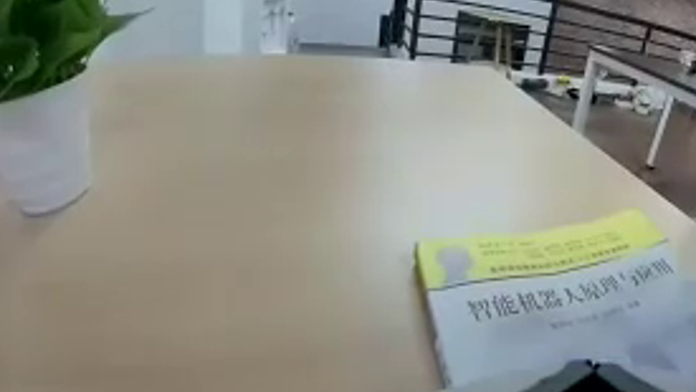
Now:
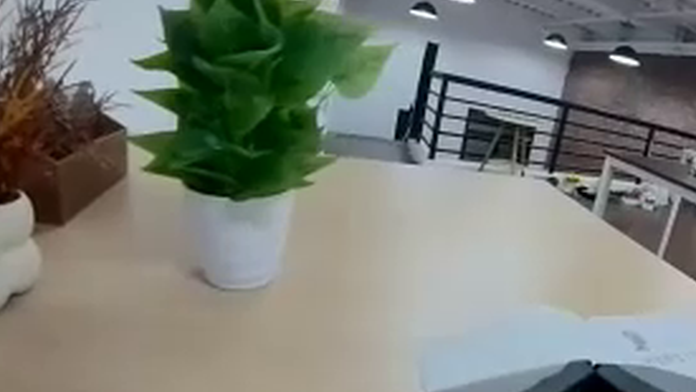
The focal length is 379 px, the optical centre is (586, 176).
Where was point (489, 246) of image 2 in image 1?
[365, 139]
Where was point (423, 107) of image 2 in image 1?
[403, 9]
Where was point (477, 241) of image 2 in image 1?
[352, 134]
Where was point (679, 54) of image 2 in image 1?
out of view
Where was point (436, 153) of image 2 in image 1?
[417, 57]
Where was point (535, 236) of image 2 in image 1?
[439, 127]
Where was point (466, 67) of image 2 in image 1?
out of view
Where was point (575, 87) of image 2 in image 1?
out of view
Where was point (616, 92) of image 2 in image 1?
out of view
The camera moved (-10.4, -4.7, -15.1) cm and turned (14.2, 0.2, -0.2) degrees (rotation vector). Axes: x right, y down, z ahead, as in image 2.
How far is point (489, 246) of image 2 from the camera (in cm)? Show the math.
Same point in image 1: (365, 139)
Lens distortion: too large to triangulate
Estimated depth ≈ 53.1 cm
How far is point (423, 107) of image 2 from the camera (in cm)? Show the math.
Same point in image 1: (403, 9)
Lens distortion: too large to triangulate
Estimated depth ≈ 407.5 cm
